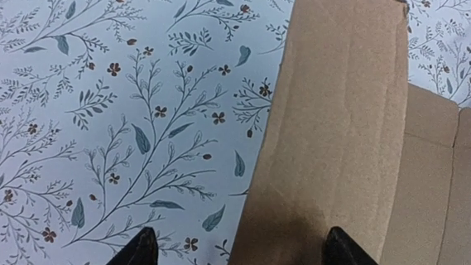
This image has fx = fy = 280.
Query: What about the cardboard @ x=345, y=162, within 5 in of the jaw tips?
Result: yes
